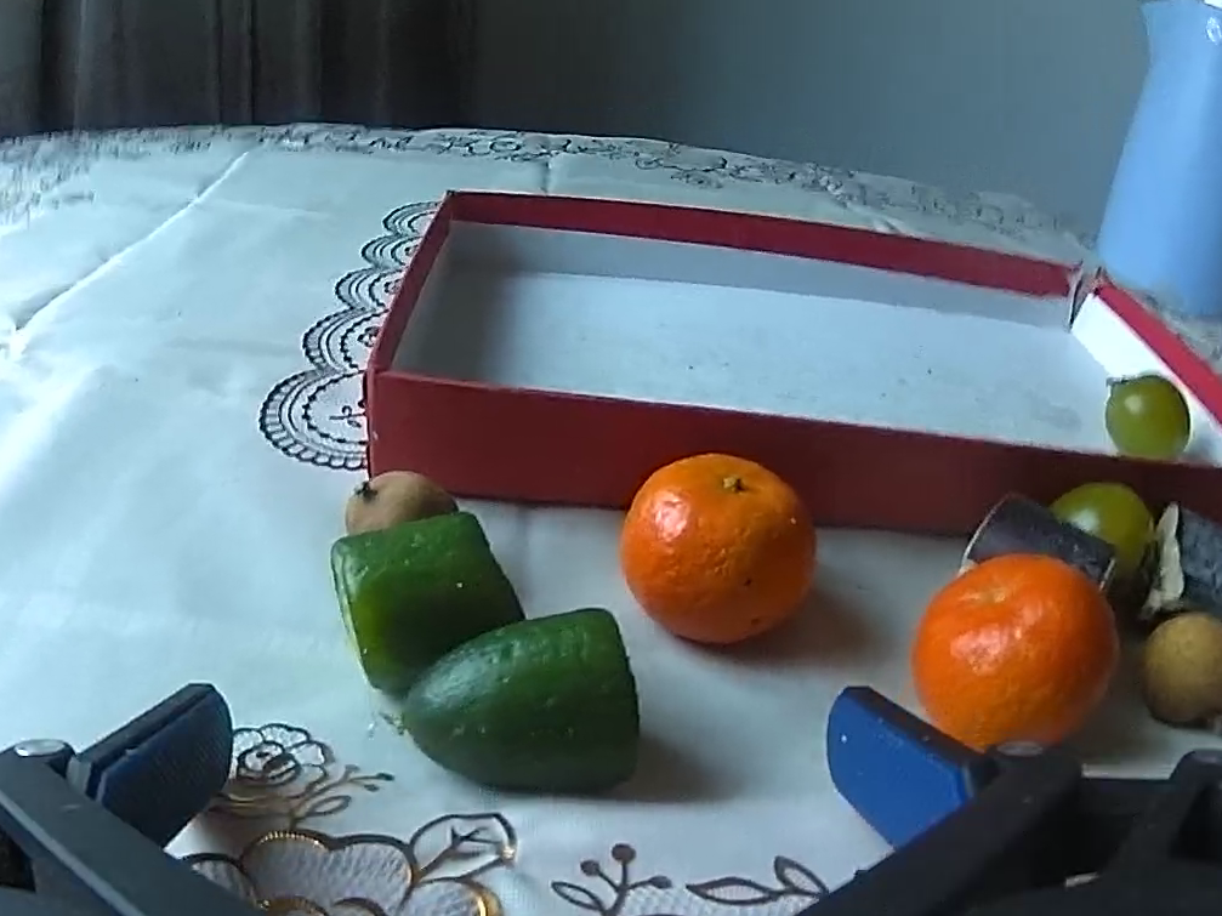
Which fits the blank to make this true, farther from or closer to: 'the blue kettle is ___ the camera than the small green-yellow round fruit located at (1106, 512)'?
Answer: Farther from
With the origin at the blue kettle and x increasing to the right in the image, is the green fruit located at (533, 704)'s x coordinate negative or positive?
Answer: Negative
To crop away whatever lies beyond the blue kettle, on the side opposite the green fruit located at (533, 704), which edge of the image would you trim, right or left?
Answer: Right
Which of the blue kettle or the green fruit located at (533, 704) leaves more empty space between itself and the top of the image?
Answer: The green fruit
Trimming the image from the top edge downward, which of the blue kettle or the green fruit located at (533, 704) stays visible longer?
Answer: The green fruit
